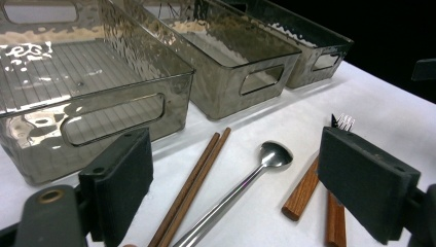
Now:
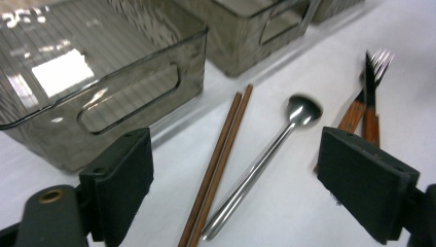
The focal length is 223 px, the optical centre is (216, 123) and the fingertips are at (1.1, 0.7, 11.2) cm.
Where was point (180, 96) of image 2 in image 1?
[162, 128]
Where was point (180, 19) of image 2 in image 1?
[173, 64]
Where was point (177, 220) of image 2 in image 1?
[137, 244]
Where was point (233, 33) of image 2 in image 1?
[217, 80]
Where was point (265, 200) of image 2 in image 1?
[231, 234]
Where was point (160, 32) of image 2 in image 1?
[154, 75]
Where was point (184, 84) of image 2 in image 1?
[167, 118]
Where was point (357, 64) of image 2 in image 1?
[324, 124]
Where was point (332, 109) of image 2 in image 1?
[302, 158]
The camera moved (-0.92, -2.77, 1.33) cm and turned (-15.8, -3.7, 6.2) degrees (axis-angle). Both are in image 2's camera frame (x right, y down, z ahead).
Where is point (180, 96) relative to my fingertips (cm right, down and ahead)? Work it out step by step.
In image 1: (162, 128)
Lens distortion: small
Corrected for the turn = (162, 128) rotated by (15.8, 3.7, -6.2) degrees = (173, 71)
Parallax in y = 71 - 96 = -25 px
Pixels from centre = 71 - 123 = -52 px
Depth = (focal length × move down - pixels from centre × move ahead) / parallax = (223 × (-2.77) - (-52) × 1.33) / (-25) = (-617.71 - (-69.16)) / (-25) = -548.55 / (-25) = 21.9 cm
Right of the camera = (x - centre x) × depth / focal length = (180 - 216) × 21.9 / 223 = -3.5 cm
Down from the camera = (y - centre y) × depth / focal length = (96 - 123) × 21.9 / 223 = -2.7 cm
Offset = (right, down, depth) - fingertips = (-3.5, -2.7, 21.9) - (1.1, 0.7, 11.2) = (-4.6, -3.4, 10.7) cm
Between the fingers? no
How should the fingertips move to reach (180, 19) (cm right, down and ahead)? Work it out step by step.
In image 1: (173, 64)
Lens distortion: small
Corrected for the turn = (173, 64) rotated by (15.8, 3.7, -6.2) degrees = (173, -3)
Parallax in y = -3 - 19 = -22 px
Pixels from centre = -3 - 123 = -126 px
Depth = (focal length × move down - pixels from centre × move ahead) / parallax = (223 × (-2.77) - (-126) × 1.33) / (-22) = (-617.71 - (-167.58)) / (-22) = -450.13 / (-22) = 20.5 cm
Right of the camera = (x - centre x) × depth / focal length = (180 - 216) × 20.5 / 223 = -3.3 cm
Down from the camera = (y - centre y) × depth / focal length = (19 - 123) × 20.5 / 223 = -9.6 cm
Offset = (right, down, depth) - fingertips = (-3.3, -9.6, 20.5) - (1.1, 0.7, 11.2) = (-4.4, -10.3, 9.3) cm
Between the fingers? no
